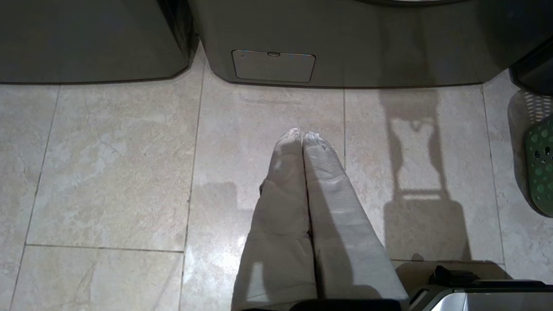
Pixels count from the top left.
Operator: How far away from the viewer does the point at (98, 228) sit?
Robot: 26.3 in
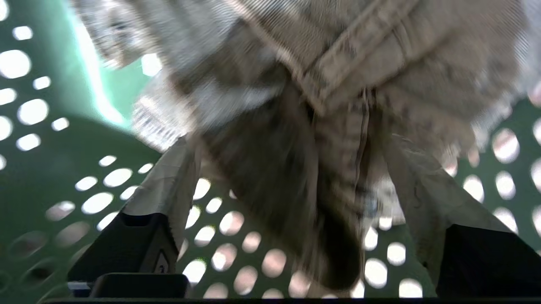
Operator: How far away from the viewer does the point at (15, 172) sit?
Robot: 7.4 in
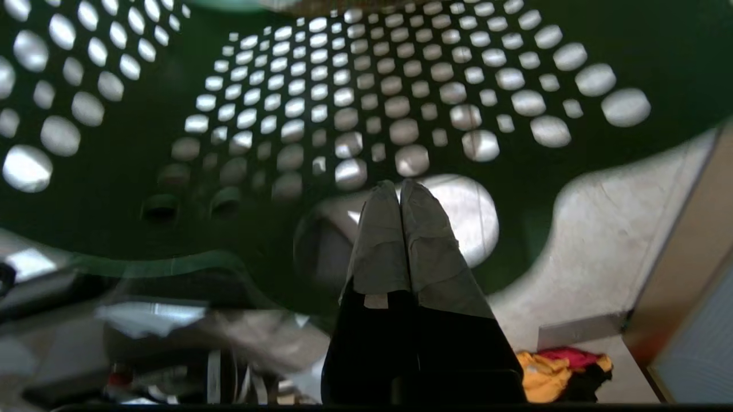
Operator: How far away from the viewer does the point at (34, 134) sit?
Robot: 7.8 in
